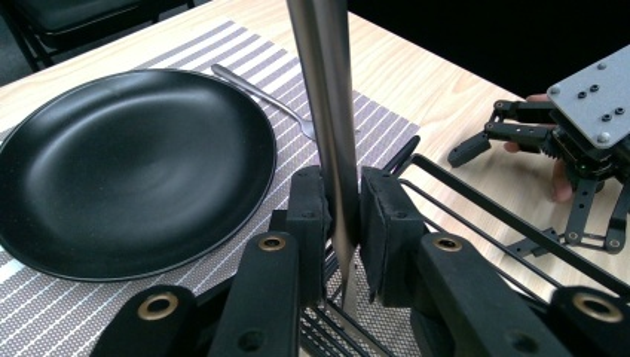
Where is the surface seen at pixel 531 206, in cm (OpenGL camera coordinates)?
(20.3, -2.6, -29.7)

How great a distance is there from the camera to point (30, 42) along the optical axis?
0.75 m

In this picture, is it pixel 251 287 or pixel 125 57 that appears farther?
pixel 125 57

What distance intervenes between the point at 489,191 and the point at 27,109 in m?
0.45

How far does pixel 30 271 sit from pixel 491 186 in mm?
381

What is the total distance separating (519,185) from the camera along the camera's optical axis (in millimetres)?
311

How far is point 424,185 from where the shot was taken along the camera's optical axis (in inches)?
11.87

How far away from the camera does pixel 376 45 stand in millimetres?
428

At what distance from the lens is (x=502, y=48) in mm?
649

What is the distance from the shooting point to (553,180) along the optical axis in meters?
0.30

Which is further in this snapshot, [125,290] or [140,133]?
[140,133]

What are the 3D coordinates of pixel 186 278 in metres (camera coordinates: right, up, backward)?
(-0.091, -0.072, -0.229)

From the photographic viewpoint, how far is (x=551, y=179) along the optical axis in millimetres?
302

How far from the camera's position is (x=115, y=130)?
28.6 cm

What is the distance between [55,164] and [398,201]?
0.29 meters

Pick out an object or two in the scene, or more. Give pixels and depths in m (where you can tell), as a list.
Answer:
- metal utensil (327,112)
- black plate (134,171): 0.268 m

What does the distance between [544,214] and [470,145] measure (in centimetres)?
9.3

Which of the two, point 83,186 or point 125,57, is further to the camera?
point 125,57
